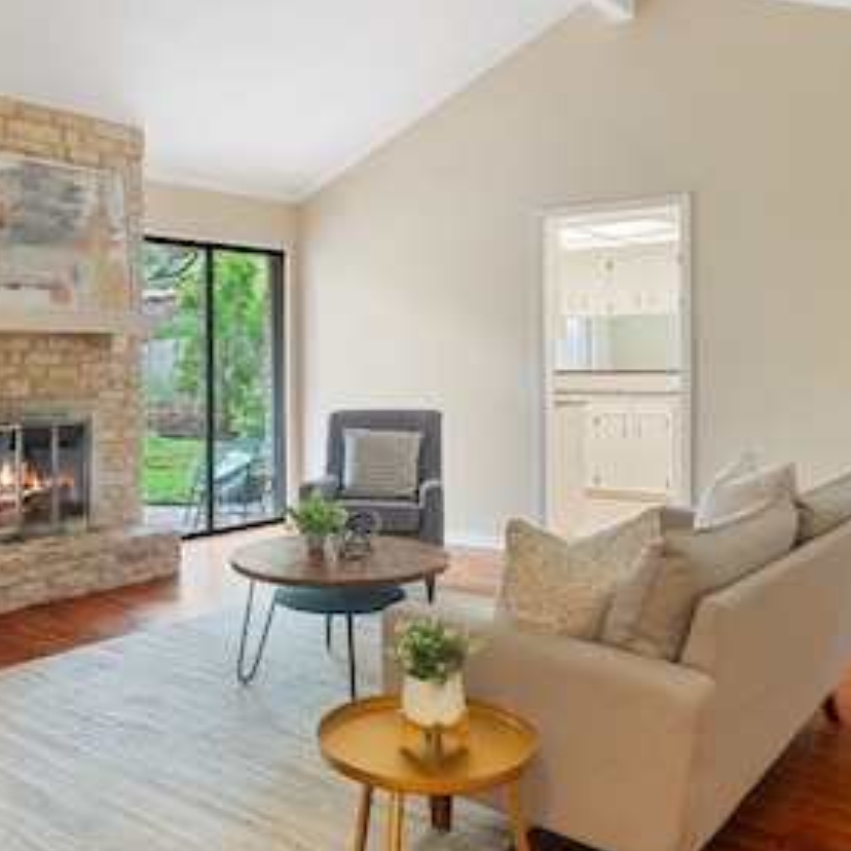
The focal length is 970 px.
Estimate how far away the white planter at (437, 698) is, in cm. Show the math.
Edges: (400, 701), (466, 701)
Physical size ≈ 14.3 cm
Apparent size = 466 − 400 = 66 px
Depth = focal length × physical size ÷ apparent size = 970 × 14.3 ÷ 66 = 210.2 cm
